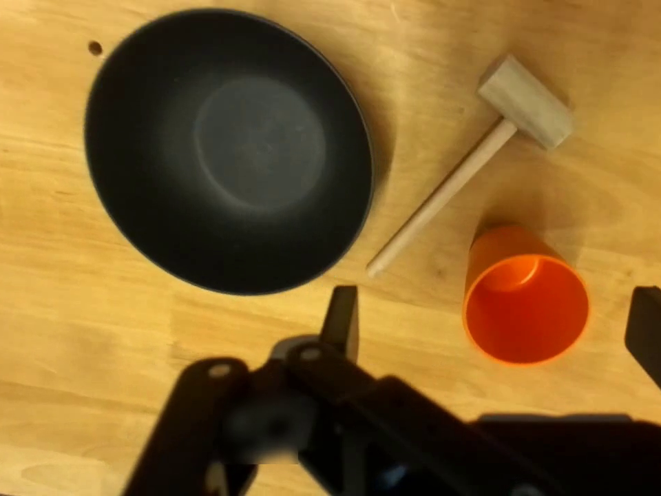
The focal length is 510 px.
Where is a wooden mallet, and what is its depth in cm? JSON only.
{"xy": [533, 111], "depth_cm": 31.2}
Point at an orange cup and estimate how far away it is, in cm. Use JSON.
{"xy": [527, 302], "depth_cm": 36.7}
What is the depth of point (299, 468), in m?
0.478
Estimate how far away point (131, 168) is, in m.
0.325
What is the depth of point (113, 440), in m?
0.475
